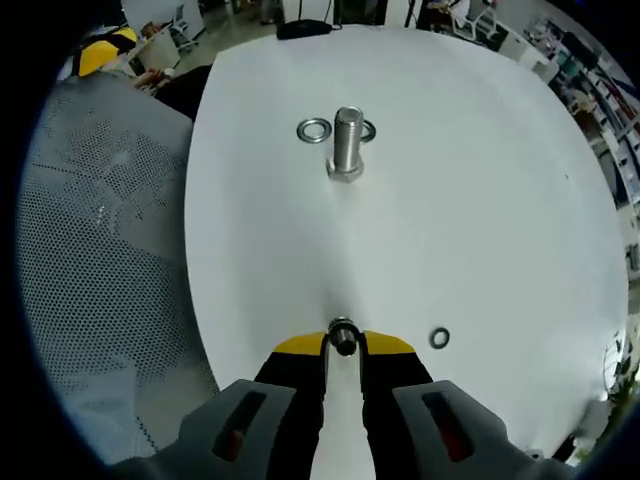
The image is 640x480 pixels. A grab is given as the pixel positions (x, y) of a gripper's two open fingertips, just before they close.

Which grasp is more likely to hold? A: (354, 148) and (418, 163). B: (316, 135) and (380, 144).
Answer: B

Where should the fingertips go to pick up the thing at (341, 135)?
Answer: [[321, 135], [374, 151]]

